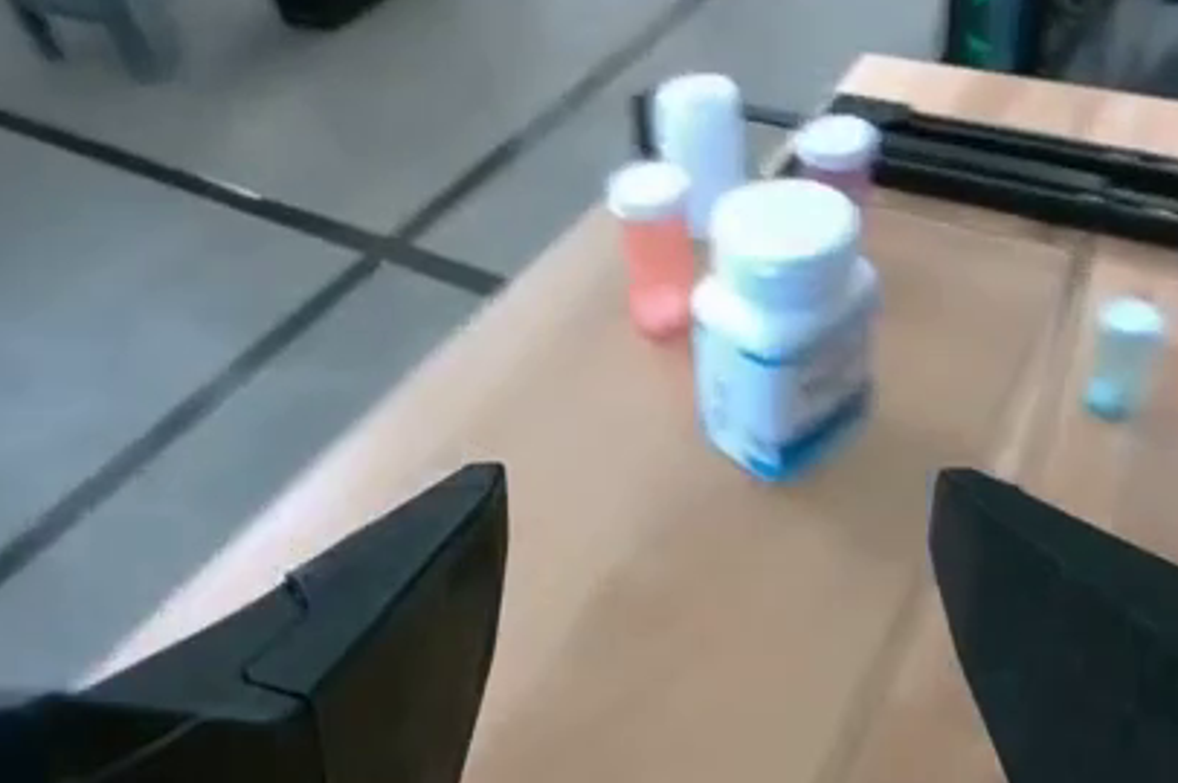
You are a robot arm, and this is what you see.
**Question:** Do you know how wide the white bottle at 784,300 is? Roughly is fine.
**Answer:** 5 centimetres

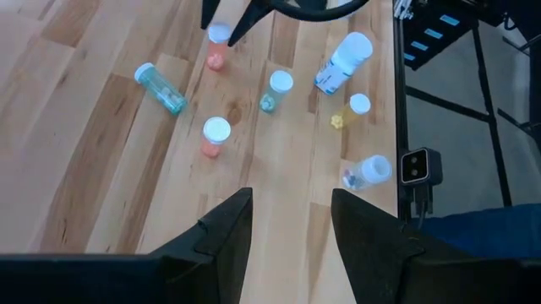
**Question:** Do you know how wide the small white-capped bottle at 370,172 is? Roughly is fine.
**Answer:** 3 centimetres

